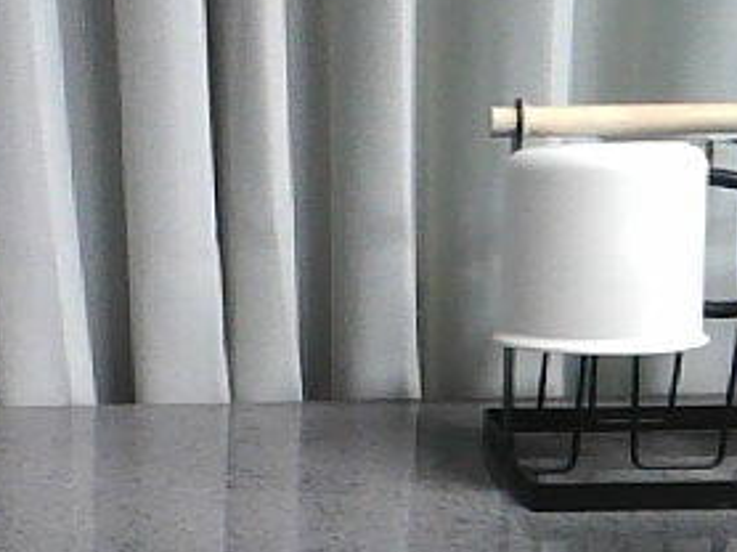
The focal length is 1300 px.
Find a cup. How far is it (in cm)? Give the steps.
Position in the image: (600, 216)
Edge pixels: (641, 141), (641, 354)
Apparent span = 354 - 141 = 213 px
True span ~ 8.9 cm
Depth = focal length * true span / apparent span = 1300 * 8.9 / 213 = 54.3 cm
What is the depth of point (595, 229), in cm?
55.0
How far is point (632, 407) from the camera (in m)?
0.688
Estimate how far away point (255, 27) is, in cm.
72.9
